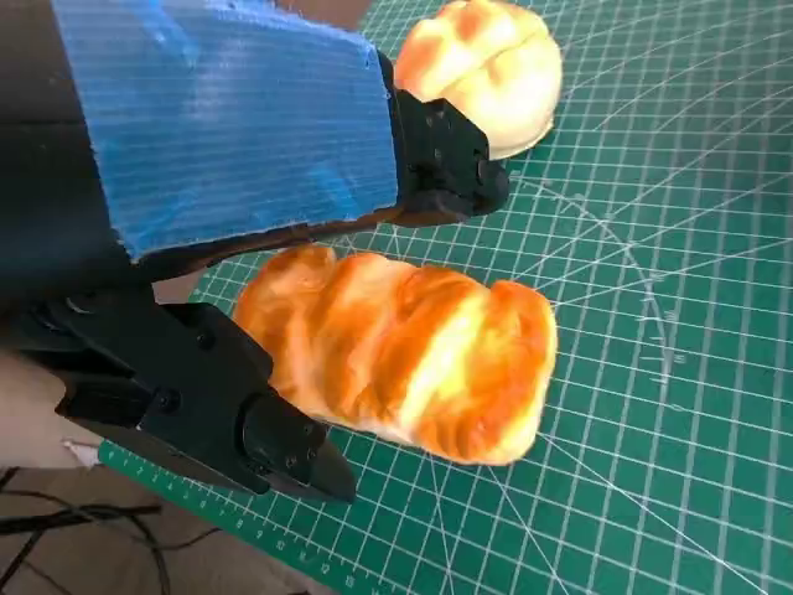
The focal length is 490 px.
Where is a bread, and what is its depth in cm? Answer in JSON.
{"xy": [430, 360], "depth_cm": 13.8}
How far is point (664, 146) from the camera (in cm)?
19.6
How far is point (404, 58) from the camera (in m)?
0.213
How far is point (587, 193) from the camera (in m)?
0.197
